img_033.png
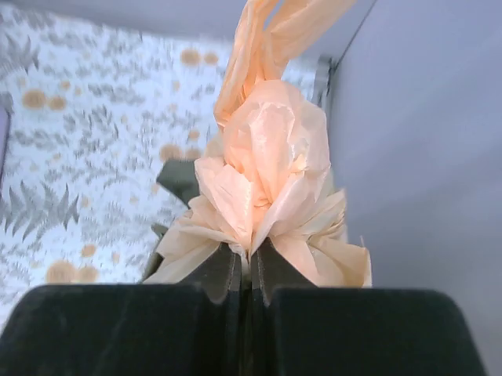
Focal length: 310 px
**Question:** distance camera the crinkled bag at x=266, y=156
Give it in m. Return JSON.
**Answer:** {"estimate_m": 0.111}

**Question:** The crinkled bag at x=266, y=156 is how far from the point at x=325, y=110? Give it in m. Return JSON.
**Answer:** {"estimate_m": 0.557}

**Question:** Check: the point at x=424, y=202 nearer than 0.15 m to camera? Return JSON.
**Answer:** {"estimate": false}

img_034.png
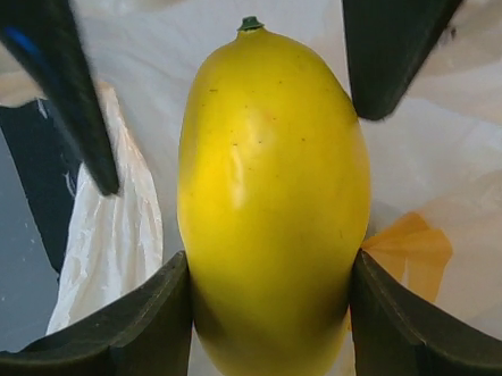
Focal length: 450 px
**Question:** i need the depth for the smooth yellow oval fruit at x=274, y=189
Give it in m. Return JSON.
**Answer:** {"estimate_m": 0.109}

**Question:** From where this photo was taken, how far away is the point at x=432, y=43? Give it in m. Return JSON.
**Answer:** {"estimate_m": 0.110}

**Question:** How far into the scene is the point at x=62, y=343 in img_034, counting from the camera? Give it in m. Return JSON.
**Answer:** {"estimate_m": 0.076}

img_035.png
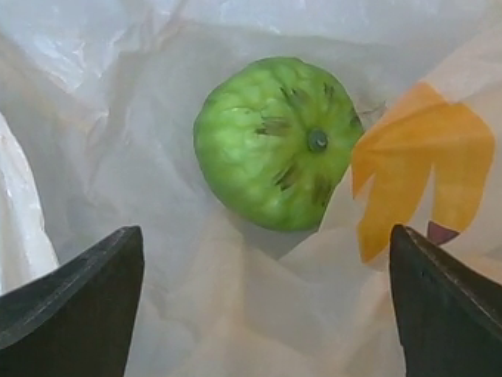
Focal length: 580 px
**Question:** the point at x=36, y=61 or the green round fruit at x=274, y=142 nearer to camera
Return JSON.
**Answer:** {"estimate": "green round fruit at x=274, y=142"}

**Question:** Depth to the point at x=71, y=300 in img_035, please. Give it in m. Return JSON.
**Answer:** {"estimate_m": 0.098}

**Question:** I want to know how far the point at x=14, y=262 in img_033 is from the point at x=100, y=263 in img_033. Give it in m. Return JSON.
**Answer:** {"estimate_m": 0.132}

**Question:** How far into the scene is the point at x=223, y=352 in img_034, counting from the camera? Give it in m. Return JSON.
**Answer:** {"estimate_m": 0.131}

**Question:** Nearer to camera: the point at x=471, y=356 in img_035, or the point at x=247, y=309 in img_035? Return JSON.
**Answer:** {"estimate": "point at x=471, y=356 in img_035"}

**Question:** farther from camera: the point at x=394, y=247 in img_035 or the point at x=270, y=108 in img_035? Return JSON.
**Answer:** {"estimate": "point at x=270, y=108 in img_035"}

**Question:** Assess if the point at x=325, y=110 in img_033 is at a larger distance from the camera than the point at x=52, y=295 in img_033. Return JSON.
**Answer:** {"estimate": true}

